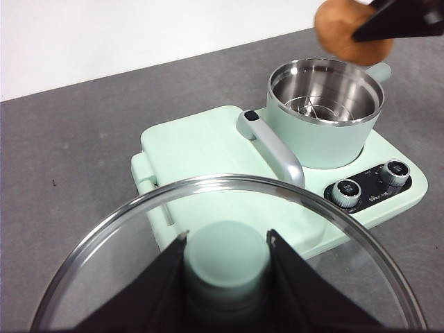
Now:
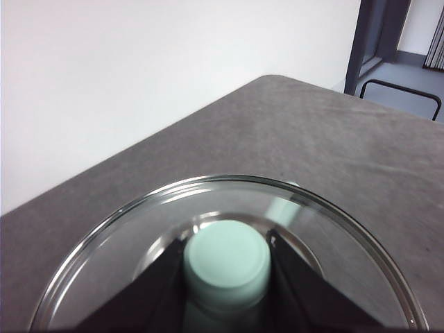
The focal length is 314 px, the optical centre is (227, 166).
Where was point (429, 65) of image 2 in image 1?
out of view
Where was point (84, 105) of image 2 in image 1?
out of view
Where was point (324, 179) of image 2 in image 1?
[416, 92]
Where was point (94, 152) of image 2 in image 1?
[241, 34]
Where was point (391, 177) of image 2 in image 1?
out of view
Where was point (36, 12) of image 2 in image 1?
out of view
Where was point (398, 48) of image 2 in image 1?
out of view
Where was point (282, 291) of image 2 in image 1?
on the gripper
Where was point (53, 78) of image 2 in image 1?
out of view
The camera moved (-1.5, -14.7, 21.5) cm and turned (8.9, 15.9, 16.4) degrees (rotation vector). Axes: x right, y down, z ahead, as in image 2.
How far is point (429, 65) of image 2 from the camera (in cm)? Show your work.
Match in image 1: out of view, so can't triangulate
Depth ≈ 289.2 cm
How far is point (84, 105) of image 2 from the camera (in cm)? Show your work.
Match in image 1: out of view, so can't triangulate
Depth ≈ 53.8 cm
